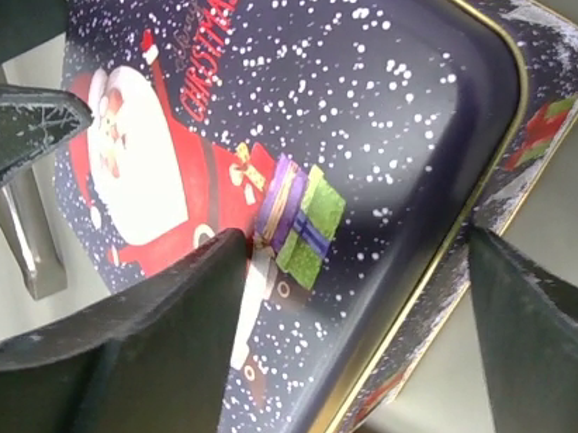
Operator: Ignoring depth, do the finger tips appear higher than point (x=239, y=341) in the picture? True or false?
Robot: True.
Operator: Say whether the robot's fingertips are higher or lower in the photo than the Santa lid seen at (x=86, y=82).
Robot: The robot's fingertips are lower in the photo.
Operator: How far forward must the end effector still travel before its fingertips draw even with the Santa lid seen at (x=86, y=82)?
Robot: 70mm from the fingertips.
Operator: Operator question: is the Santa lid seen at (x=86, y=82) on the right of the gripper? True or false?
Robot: False
